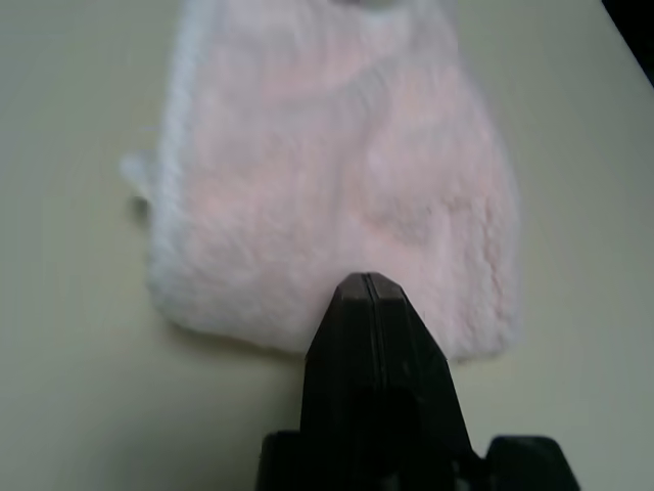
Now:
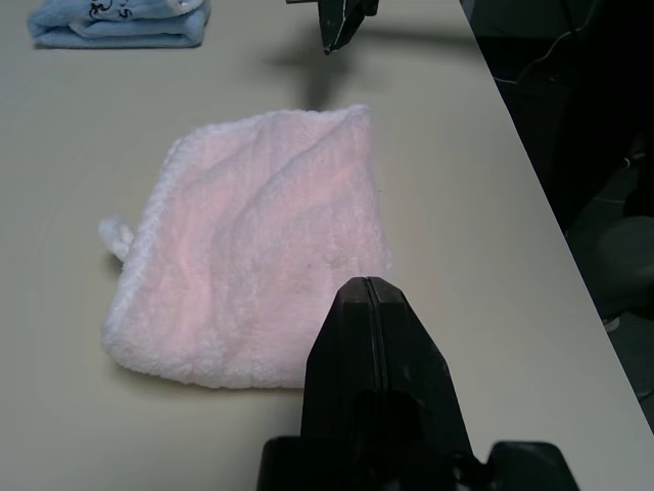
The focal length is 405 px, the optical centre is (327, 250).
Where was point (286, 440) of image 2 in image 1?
on the gripper
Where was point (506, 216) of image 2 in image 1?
[623, 146]
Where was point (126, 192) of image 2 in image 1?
[146, 118]
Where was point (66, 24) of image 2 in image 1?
out of view
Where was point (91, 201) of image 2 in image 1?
[103, 129]
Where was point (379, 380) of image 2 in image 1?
on the gripper
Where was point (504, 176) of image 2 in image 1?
[611, 96]
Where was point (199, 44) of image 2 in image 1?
out of view
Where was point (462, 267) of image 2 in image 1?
[581, 210]
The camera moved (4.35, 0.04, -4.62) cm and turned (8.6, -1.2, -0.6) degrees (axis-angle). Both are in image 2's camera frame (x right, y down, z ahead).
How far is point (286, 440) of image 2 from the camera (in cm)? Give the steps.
Match in image 1: it moves with the camera, so can't triangulate
Estimated depth ≈ 6.0 cm
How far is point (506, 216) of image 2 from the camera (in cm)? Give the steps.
Match in image 1: (623, 146)
Lens distortion: small
With the camera's turn undone = (623, 146) rotated by (-8.6, 1.2, 0.6) degrees = (629, 211)
Disparity in x = 629 - 506 = 123 px
Pixels from centre = 629 - 327 = 302 px
Depth = (focal length · move right - pixels from centre · move ahead) / disparity = (405 · 4.35 - 302 · (-4.62)) / 123 = (1761.75 - (-1395.24)) / 123 = 3156.99 / 123 = 25.7 cm
